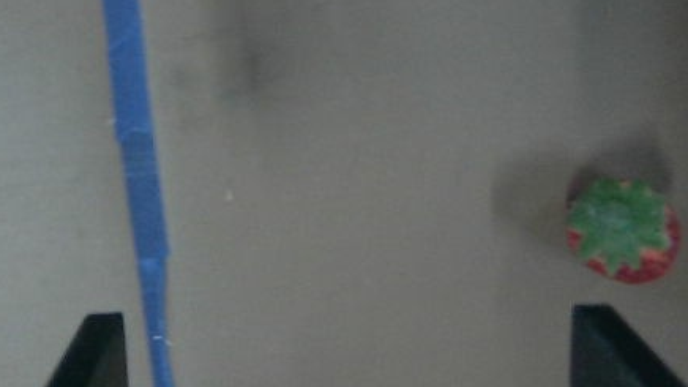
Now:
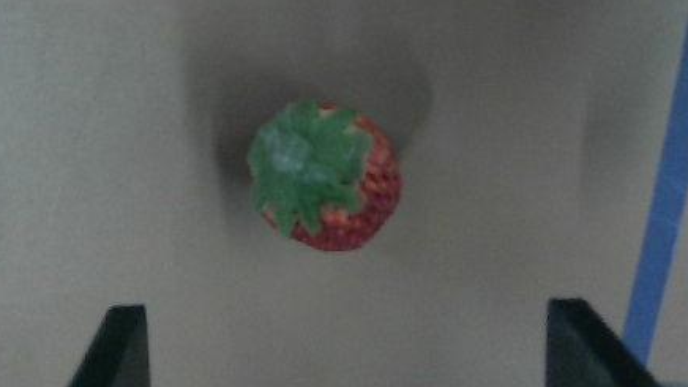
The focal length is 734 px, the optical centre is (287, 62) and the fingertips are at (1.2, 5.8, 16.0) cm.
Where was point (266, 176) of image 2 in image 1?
[597, 233]
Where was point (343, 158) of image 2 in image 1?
[652, 214]
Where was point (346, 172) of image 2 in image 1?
[656, 224]
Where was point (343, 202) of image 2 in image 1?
[657, 245]
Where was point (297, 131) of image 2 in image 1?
[615, 199]
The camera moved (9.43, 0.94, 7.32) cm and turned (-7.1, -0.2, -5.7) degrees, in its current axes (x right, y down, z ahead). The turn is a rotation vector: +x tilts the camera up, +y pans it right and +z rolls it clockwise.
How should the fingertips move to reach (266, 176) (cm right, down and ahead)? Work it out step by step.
In image 1: (597, 233)
Lens distortion: small
Corrected for the turn = (597, 233) rotated by (7.1, 0.2, 5.7) degrees = (579, 169)
Parallax in x = 579 - 266 = 313 px
Pixels from centre = 579 - 287 = 292 px
Depth = (focal length * move right - pixels from centre * move ahead) / parallax = (734 * 9.43 - 292 * 7.32) / 313 = (6921.62 - 2137.44) / 313 = 4784.18 / 313 = 15.3 cm
Right of the camera = (x - centre x) * depth / focal length = (266 - 287) * 15.3 / 734 = -0.4 cm
Down from the camera = (y - centre y) * depth / focal length = (176 - 62) * 15.3 / 734 = 2.4 cm
From the fingertips = (right, down, depth) - fingertips = (-0.4, 2.4, 15.3) - (1.2, 5.8, 16.0) = (-1.6, -3.4, -0.7) cm
Between the fingers? no
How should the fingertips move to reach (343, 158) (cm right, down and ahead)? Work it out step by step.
In image 1: (652, 214)
Lens distortion: small
Corrected for the turn = (652, 214) rotated by (7.1, 0.2, 5.7) degrees = (636, 156)
Parallax in x = 636 - 343 = 293 px
Pixels from centre = 636 - 287 = 349 px
Depth = (focal length * move right - pixels from centre * move ahead) / parallax = (734 * 9.43 - 349 * 7.32) / 293 = (6921.62 - 2554.68) / 293 = 4366.94 / 293 = 14.9 cm
Right of the camera = (x - centre x) * depth / focal length = (343 - 287) * 14.9 / 734 = 1.1 cm
Down from the camera = (y - centre y) * depth / focal length = (158 - 62) * 14.9 / 734 = 1.9 cm
From the fingertips = (right, down, depth) - fingertips = (1.1, 1.9, 14.9) - (1.2, 5.8, 16.0) = (-0.1, -3.9, -1.1) cm
Between the fingers? no
